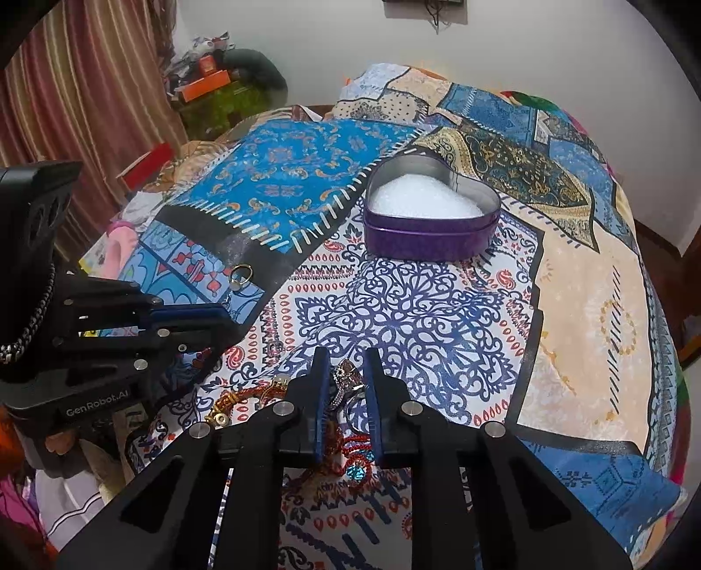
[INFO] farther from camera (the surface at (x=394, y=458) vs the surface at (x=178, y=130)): the surface at (x=178, y=130)
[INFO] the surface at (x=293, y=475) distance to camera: 9 centimetres
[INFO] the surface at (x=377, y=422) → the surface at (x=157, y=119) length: 195 centimetres
